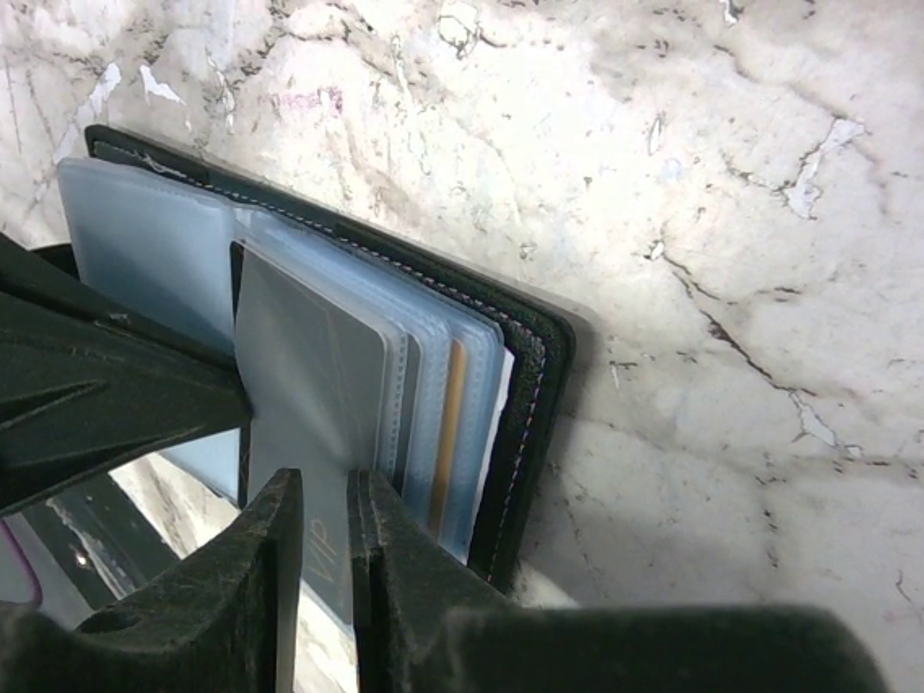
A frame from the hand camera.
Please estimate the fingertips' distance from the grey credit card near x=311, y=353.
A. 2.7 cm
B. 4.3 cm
A. 2.7 cm

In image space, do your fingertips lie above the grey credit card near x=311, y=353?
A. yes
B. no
B. no

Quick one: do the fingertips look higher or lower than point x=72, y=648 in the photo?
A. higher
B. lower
A. higher

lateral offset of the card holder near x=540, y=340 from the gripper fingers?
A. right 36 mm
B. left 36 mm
A. right 36 mm

